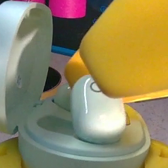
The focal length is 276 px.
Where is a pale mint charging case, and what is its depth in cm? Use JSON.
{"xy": [83, 159], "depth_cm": 6.3}
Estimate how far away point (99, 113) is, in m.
0.069
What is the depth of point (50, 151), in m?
0.066
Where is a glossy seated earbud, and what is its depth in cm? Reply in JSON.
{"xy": [97, 114], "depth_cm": 6.9}
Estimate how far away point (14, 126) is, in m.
0.080
